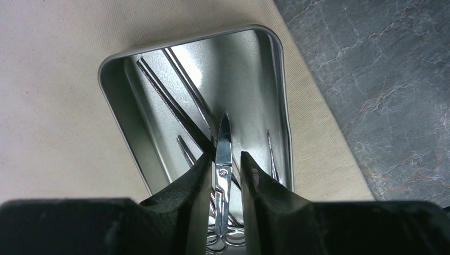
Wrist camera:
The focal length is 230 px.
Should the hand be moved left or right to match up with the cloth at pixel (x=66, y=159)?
Left.

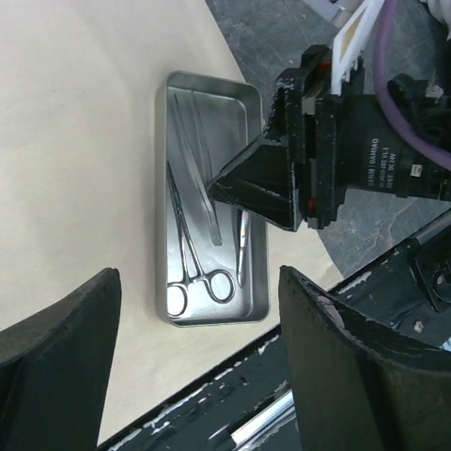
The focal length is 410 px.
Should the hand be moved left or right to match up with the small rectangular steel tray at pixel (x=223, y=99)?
Right.

